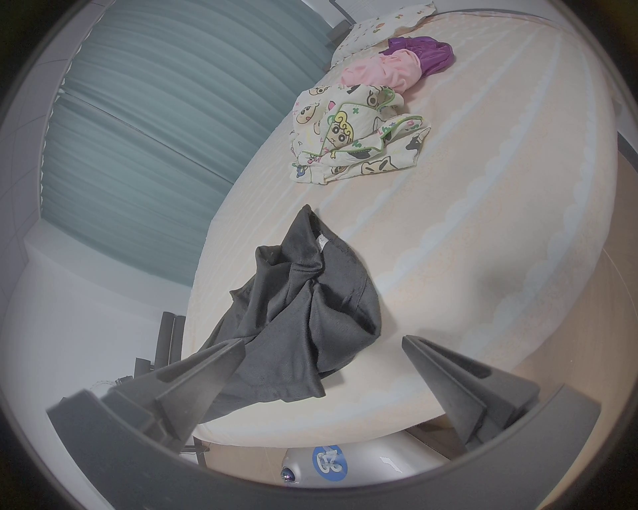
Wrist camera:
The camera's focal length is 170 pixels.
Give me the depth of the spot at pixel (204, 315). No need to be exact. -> The depth of the spot at pixel (204, 315) is 0.48 m.
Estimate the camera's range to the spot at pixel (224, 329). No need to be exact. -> The distance between the lens and the spot at pixel (224, 329) is 0.28 m.
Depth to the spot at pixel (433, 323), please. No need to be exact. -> The distance from the camera to the spot at pixel (433, 323) is 0.10 m.
